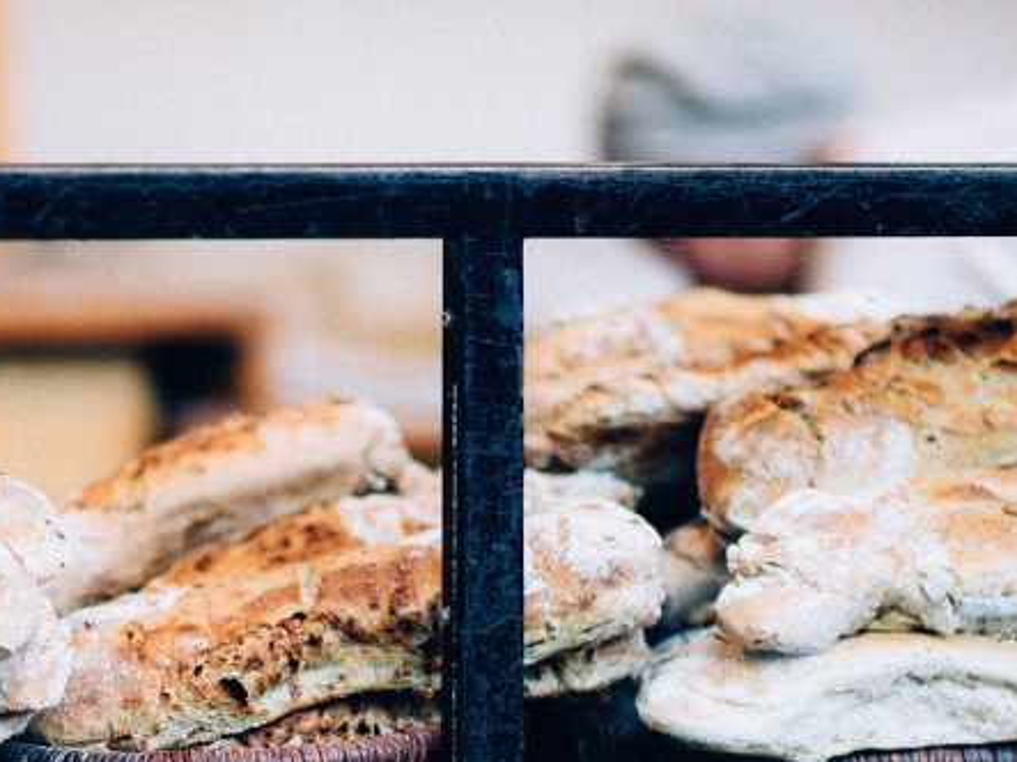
Q: At what distance from the camera does the stack of flatbread seen at (313, 588) appear? Tell me briefly.
A: That's 97.5 cm.
Q: Compare the depth of the spot at (884, 554) and the spot at (972, 47). Which is farther? Tell me briefly.
A: The spot at (972, 47), it's more distant.
Q: what is distance of the spot at (637, 579) to the camera
Tell me briefly.
A: Around 96.2 cm.
Q: what is distance of the spot at (965, 588) to the camera
Tell me briefly.
A: Roughly 96.0 cm from the viewpoint.
Q: how far away is the spot at (972, 47) from the stack of flatbread seen at (313, 588)
Tell me briefly.
A: approx 63.1 cm
Q: how far is it the spot at (884, 554) to the spot at (637, 579)
Tell me briefly.
A: My estimate is 8.2 cm.
